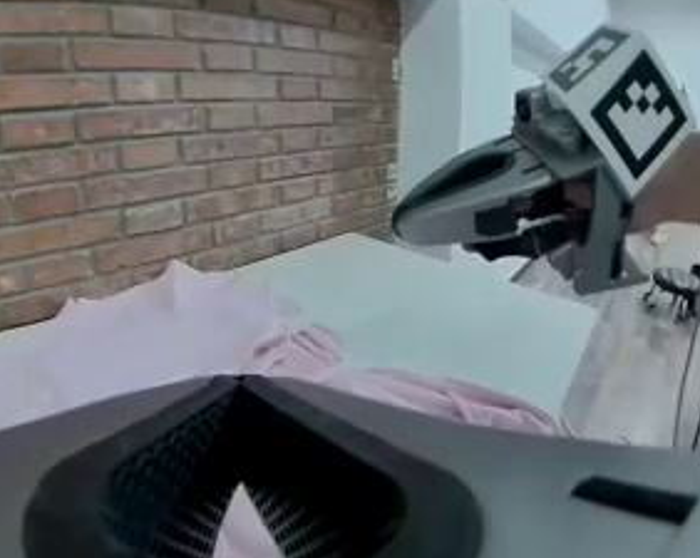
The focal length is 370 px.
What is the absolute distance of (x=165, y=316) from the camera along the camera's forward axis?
55.4 centimetres

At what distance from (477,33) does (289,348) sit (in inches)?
41.79

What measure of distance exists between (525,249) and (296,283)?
519mm

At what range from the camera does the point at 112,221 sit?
1.723 ft

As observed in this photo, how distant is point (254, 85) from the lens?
0.662 m

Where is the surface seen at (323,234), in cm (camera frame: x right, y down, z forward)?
(-6.5, -11.5, 97.5)

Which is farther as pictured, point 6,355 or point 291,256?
point 291,256

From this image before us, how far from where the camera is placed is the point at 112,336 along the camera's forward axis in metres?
0.485

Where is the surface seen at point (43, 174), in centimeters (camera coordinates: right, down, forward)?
(-44.6, -14.1, 40.9)

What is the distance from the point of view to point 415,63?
3.325ft

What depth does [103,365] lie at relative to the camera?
423mm

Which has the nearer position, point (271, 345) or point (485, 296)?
point (271, 345)

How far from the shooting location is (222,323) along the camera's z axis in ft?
1.836

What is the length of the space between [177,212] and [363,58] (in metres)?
0.659

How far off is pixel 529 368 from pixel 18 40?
861 mm

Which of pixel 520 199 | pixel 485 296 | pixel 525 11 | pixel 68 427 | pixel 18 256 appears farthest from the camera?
pixel 525 11

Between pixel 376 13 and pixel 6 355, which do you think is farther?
pixel 376 13

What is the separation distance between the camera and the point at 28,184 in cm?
39.6

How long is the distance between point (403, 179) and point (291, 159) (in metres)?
0.480

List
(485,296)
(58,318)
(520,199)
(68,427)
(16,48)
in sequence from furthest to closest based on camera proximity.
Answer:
(485,296) > (58,318) > (16,48) > (520,199) > (68,427)

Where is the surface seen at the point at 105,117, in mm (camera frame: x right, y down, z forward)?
(-374, -247, 455)

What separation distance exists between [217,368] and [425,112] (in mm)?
941

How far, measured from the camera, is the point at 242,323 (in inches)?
22.04
